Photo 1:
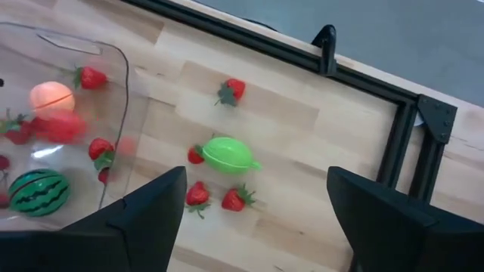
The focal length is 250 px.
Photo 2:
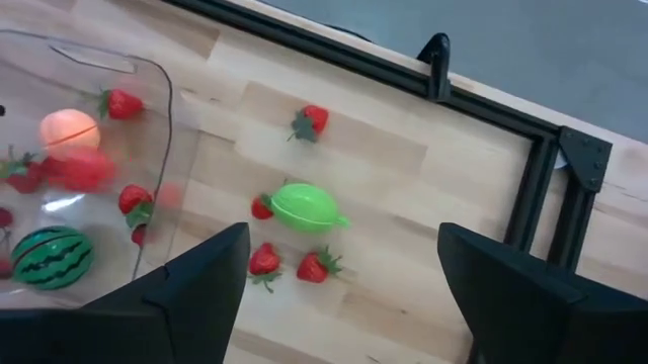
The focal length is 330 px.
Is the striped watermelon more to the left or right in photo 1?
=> Left
